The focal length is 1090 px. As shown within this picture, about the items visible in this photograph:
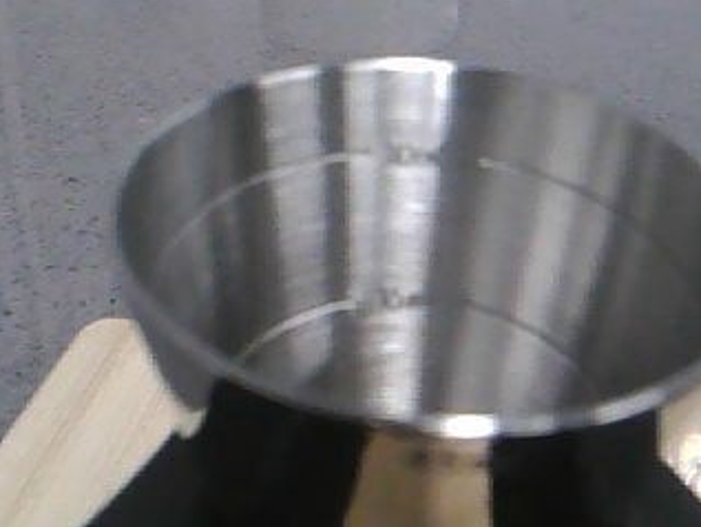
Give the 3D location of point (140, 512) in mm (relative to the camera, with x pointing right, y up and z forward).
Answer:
(-15, -18, 84)

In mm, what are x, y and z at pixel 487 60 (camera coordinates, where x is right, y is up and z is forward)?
(73, 107, 567)

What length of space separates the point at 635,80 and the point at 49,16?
0.33 metres

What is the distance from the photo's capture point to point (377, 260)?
123 millimetres

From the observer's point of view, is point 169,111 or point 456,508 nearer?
point 456,508

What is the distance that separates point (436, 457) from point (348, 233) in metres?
0.06

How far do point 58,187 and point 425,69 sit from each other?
14.21 inches

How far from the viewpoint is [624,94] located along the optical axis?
0.53 m

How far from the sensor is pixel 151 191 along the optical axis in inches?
3.82

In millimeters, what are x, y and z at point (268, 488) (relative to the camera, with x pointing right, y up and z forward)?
(-6, -15, 78)

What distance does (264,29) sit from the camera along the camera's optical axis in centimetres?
59.8

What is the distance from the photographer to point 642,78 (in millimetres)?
548

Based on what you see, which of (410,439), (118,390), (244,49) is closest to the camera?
(410,439)

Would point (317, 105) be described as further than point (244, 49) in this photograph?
No

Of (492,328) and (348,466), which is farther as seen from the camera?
(492,328)

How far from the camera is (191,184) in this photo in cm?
10.4

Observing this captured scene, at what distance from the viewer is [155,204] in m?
0.10

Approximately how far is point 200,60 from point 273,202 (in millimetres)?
463

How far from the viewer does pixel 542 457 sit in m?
0.07

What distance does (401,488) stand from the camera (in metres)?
0.07

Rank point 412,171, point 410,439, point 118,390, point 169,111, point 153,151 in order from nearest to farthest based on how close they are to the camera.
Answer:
point 410,439
point 153,151
point 412,171
point 118,390
point 169,111

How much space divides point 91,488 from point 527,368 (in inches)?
7.44
